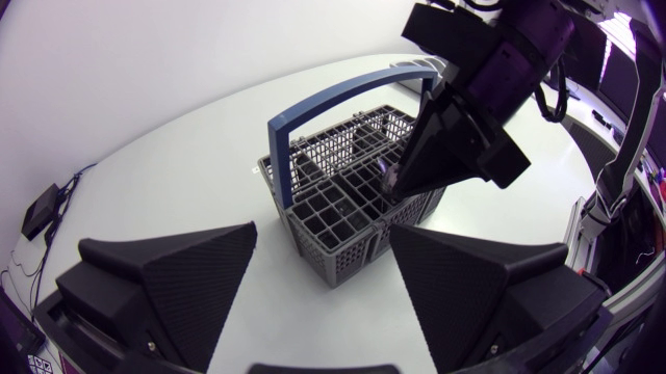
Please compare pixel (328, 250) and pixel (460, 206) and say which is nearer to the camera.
pixel (328, 250)

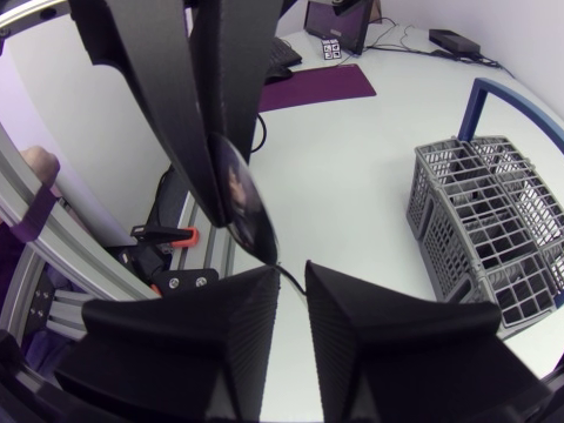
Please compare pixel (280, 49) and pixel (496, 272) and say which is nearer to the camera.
pixel (496, 272)

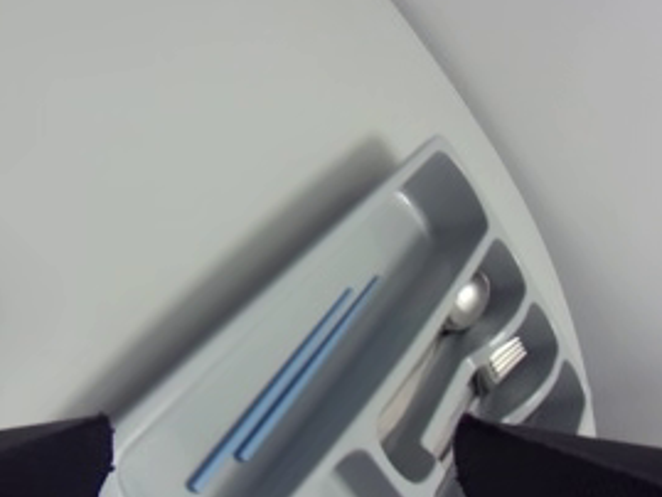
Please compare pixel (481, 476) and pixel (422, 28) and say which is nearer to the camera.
pixel (481, 476)

